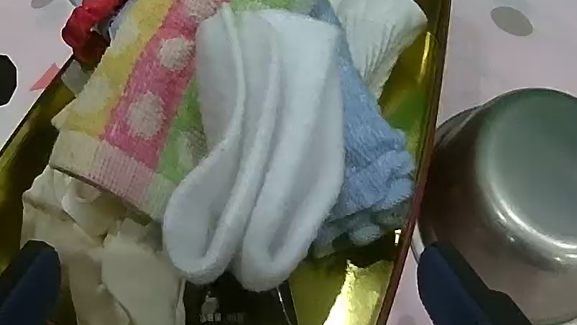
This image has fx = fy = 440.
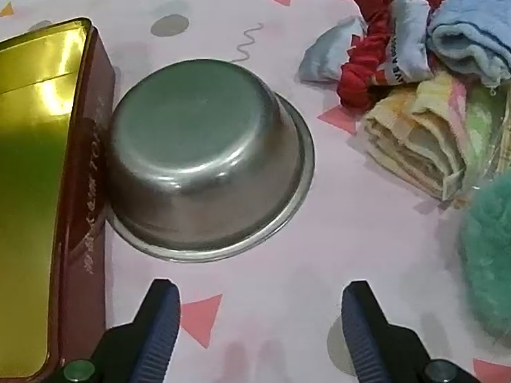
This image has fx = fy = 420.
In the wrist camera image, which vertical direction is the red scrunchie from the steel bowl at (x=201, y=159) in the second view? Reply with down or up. up
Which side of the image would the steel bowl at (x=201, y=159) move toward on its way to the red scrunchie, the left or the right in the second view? right
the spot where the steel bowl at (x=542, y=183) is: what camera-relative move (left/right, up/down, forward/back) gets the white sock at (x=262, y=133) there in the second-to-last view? right 114 mm, down 22 mm, forward 27 mm
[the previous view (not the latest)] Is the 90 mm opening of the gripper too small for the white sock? no
